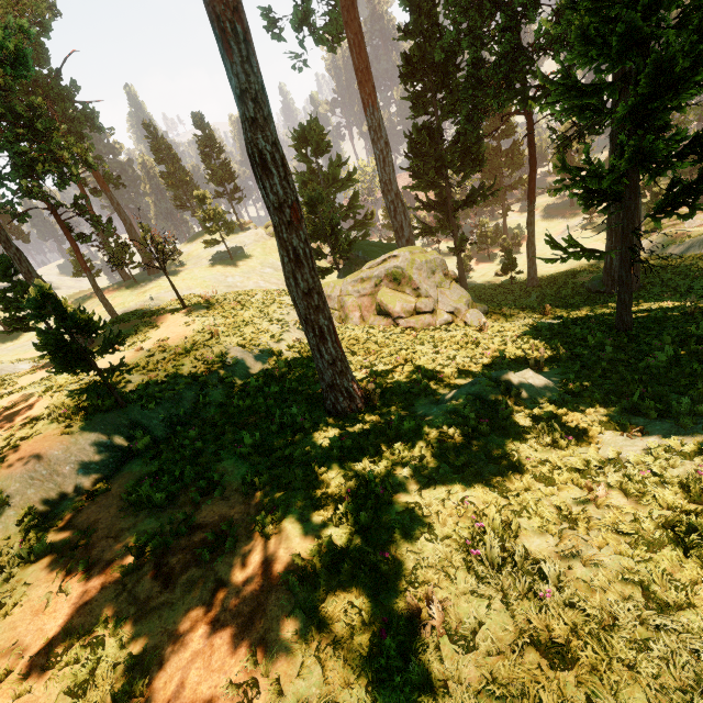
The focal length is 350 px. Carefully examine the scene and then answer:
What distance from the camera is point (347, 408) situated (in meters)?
8.77

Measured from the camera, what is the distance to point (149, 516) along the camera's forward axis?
22.5 ft

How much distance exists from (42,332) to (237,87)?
22.5 feet

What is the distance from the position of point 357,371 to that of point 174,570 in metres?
7.42

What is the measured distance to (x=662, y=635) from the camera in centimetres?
320

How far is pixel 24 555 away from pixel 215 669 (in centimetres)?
486

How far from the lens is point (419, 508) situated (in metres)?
5.45

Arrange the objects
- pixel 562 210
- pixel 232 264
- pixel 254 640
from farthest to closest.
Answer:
pixel 562 210
pixel 232 264
pixel 254 640

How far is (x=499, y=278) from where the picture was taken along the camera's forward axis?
39.4 metres

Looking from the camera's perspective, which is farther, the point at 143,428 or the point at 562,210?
the point at 562,210

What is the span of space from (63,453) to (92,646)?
5.32m

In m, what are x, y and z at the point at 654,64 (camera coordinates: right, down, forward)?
(7.19, -6.82, 8.35)

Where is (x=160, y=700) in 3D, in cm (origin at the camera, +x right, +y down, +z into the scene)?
(-214, 391, 394)

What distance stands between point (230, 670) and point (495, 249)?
62.9m

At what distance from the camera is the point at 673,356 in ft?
32.4

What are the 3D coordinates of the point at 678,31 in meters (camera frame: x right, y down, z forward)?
(7.99, -7.83, 8.59)

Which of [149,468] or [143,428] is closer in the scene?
[149,468]

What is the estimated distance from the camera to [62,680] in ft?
14.5

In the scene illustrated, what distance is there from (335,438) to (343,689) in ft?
13.6

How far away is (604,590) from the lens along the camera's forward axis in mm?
3725

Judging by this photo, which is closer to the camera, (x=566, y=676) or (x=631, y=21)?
(x=566, y=676)

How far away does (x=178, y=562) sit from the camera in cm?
571

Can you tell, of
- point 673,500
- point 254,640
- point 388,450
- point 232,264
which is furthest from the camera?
point 232,264
